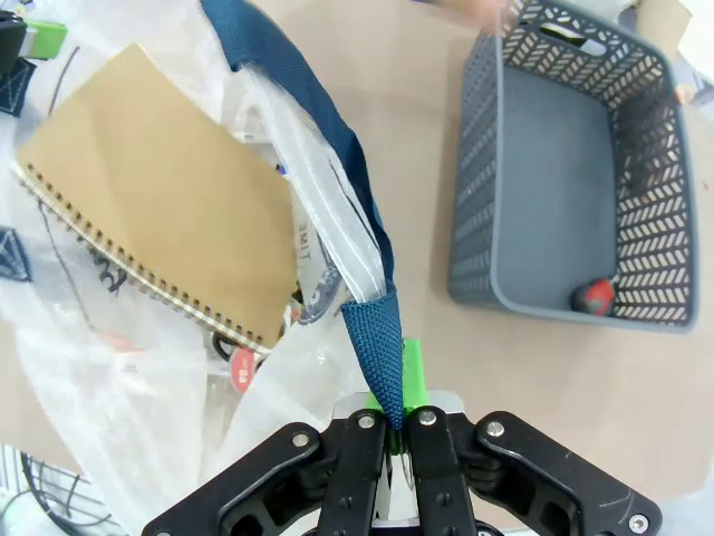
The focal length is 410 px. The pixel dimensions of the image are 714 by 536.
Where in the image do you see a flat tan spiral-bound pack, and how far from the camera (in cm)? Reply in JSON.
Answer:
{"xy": [157, 230], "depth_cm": 22.9}

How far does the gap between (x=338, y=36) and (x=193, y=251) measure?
0.309 metres

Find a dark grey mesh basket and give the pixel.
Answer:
(491,189)

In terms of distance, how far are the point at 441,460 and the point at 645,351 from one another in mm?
445

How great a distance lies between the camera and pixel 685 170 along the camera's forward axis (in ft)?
0.926

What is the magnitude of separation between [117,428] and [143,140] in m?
0.258

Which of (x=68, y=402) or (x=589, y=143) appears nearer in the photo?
(x=68, y=402)

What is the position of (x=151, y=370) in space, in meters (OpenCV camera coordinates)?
(-0.188, 0.084, 0.320)

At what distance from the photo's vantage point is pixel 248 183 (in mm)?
282

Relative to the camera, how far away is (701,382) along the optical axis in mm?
400

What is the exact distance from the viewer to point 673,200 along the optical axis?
0.987ft

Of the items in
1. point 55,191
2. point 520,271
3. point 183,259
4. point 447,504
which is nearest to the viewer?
point 447,504

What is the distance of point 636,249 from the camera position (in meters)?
0.354

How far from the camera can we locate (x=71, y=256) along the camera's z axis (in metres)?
0.320

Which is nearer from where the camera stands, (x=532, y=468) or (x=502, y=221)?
(x=532, y=468)

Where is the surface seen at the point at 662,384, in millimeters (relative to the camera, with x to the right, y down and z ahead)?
(368, 134, 391)

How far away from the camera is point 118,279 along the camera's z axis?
0.328 m

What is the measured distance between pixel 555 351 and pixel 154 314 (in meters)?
0.390

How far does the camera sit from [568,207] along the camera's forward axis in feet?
1.270

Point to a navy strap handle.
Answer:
(355,165)
